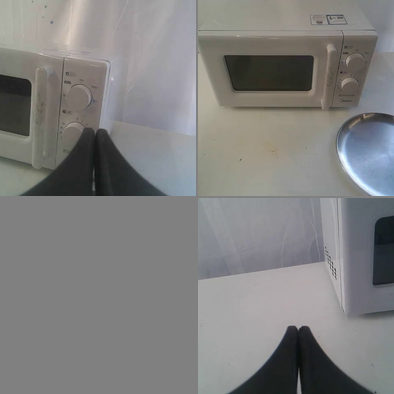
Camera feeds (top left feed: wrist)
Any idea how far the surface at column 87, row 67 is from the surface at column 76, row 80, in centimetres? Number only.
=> 3.0
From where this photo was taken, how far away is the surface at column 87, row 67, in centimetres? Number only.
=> 33.1
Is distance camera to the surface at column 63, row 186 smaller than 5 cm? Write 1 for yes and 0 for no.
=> 0
